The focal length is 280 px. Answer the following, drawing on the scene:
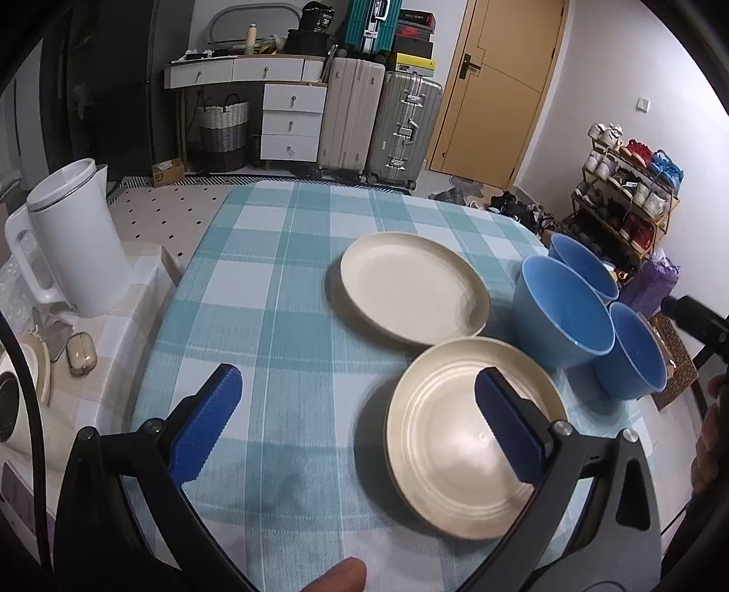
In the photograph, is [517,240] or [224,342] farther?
[517,240]

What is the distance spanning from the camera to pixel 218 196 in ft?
5.139

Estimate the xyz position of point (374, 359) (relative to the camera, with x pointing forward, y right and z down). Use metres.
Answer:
(0.326, 0.021, 0.088)

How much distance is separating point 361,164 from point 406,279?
5.704 feet

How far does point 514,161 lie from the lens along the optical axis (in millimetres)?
2496

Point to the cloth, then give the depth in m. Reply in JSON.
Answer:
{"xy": [283, 291], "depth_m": 0.378}

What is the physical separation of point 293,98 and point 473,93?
166.7cm

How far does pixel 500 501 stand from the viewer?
19.9cm

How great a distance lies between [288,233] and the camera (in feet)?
1.570

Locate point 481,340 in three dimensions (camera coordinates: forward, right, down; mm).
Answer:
(312, 151, 67)

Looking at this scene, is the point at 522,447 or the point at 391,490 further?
the point at 391,490

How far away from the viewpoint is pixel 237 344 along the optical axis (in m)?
0.303

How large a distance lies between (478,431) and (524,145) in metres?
3.159

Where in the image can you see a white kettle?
(78,241)

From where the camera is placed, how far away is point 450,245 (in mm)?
550

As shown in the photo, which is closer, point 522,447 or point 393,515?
point 522,447

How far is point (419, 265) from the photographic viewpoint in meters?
0.465

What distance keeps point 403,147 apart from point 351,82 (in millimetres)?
610

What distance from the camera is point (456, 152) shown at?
2450 mm
